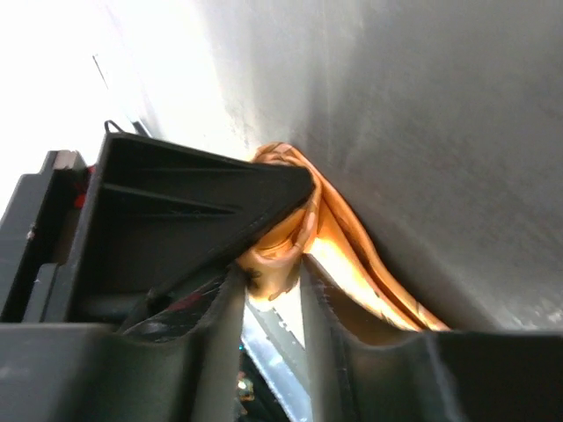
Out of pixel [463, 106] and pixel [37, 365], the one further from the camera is pixel [463, 106].
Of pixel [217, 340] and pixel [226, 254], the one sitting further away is pixel [226, 254].
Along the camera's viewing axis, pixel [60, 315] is 9 cm out.
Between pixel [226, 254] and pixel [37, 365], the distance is 9 cm.
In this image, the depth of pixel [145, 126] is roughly 54 cm.
